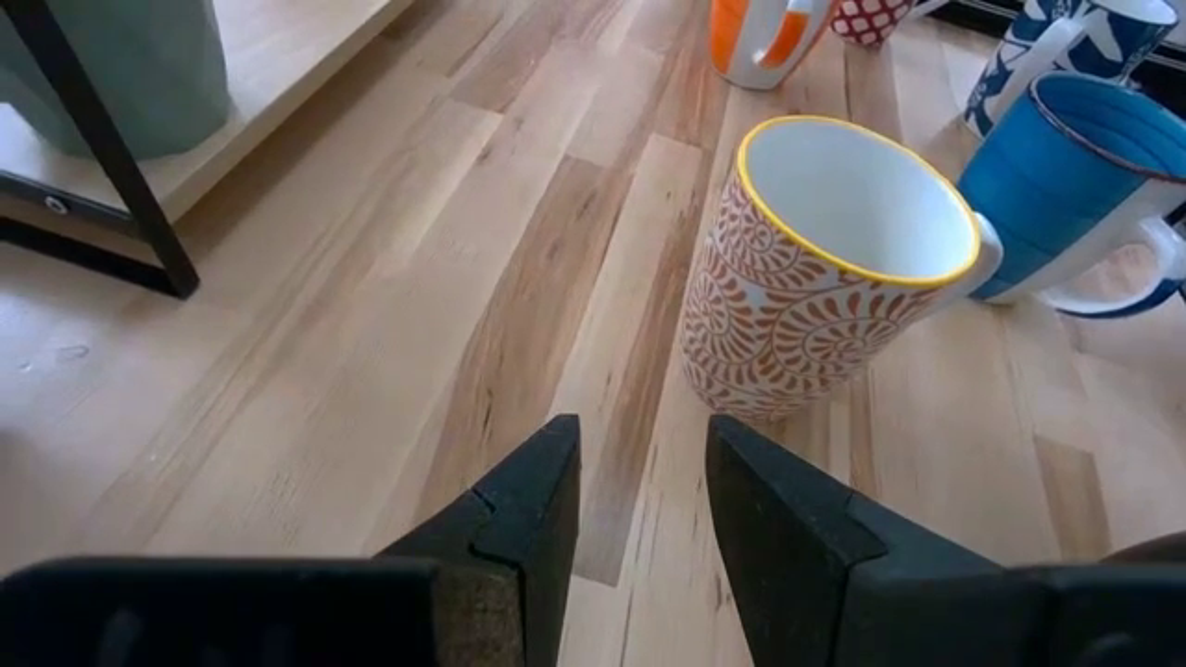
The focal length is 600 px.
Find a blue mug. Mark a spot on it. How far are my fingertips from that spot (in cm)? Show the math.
Where the fingertips would meet: pixel (652, 444), depth: about 11.0 cm
Blue mug: pixel (1072, 178), depth: about 27.2 cm
Forward = object depth - fingertip depth = 27.2 - 11.0 = 16.2 cm
Right of the fingertips: about 20.7 cm
Down from the fingertips: about -9.3 cm
Total distance = sqrt(forward^2 + right^2 + down^2) = sqrt(16.2^2 + 20.7^2 + (-9.3)^2) = 27.9 cm
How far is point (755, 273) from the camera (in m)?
0.201
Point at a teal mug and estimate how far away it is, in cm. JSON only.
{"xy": [145, 43], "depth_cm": 20.5}
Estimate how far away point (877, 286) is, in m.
0.181
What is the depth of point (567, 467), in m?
0.085
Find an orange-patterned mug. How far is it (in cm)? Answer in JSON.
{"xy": [849, 243], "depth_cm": 24.9}
